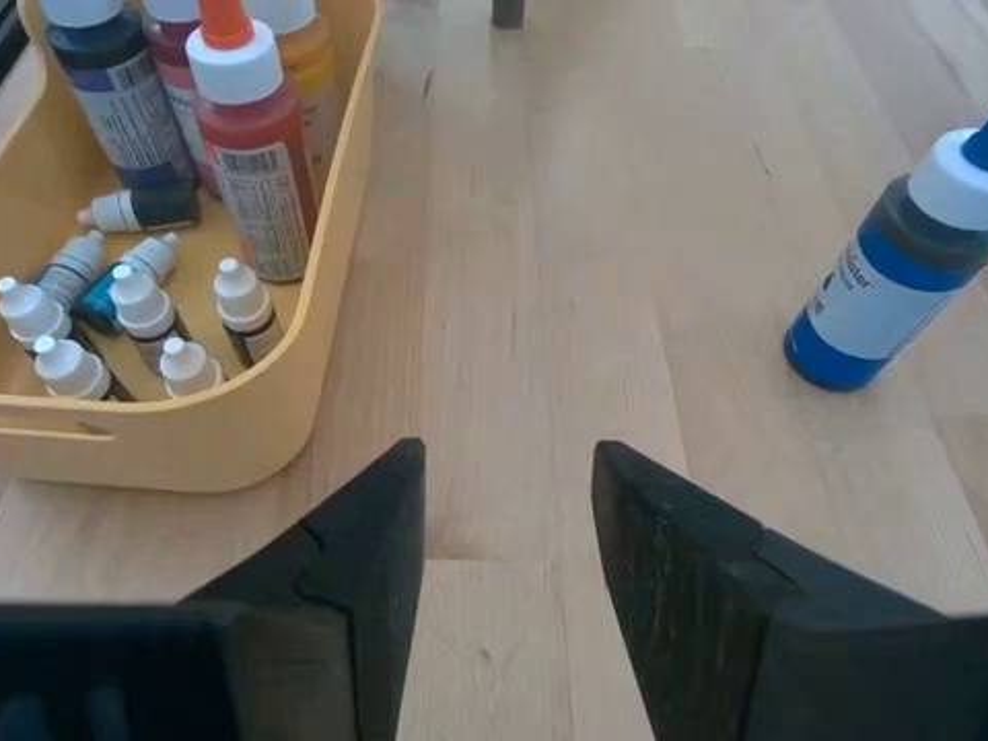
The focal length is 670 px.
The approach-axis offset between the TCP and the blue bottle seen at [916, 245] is 0.094 m.
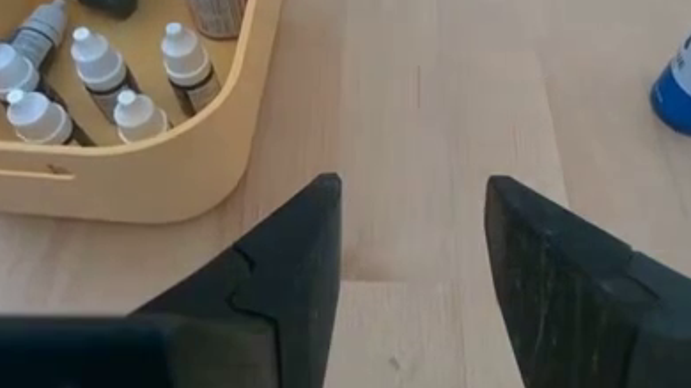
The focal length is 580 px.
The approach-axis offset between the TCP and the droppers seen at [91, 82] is 0.113 m.
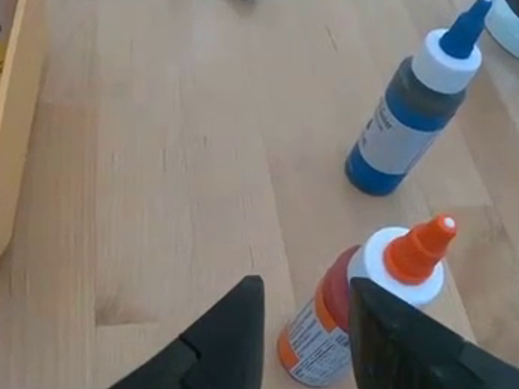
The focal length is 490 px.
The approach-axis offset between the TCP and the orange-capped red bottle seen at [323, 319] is 0.054 m.
